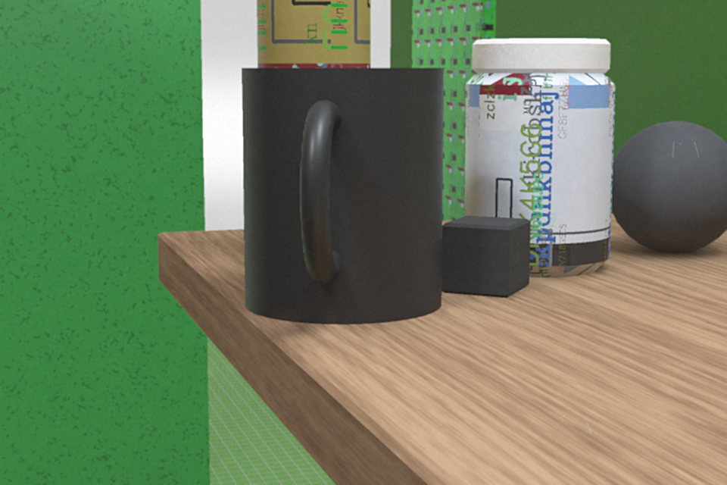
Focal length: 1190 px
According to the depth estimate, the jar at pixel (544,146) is five hundred twenty-one millimetres from the camera.
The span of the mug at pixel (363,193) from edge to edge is seventy-six millimetres.
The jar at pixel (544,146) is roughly sixty-six millimetres across.
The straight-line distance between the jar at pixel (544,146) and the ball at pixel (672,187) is eighty-six millimetres.
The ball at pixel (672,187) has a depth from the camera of five hundred seventy millimetres.
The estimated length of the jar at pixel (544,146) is one hundred five millimetres.
